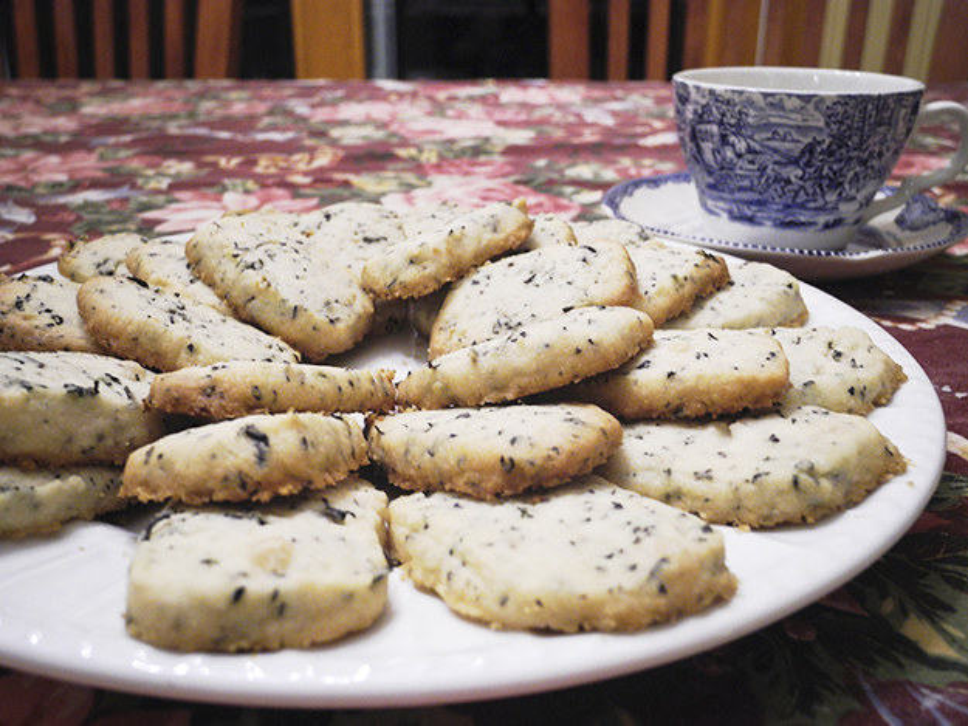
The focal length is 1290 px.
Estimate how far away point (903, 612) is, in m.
0.25
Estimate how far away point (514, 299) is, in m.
0.30
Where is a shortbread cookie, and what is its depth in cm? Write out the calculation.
Position in the image: (562, 556)
Opposite edges: (392, 544), (733, 578)
Size in pixels = sqrt((733 - 392)^2 + (578 - 544)^2) = 343 px
Real size ≈ 6.2 cm
Depth = focal length * real size / size in pixels = 1290 * 6.2 / 343 = 23.3 cm
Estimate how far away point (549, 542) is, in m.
0.24
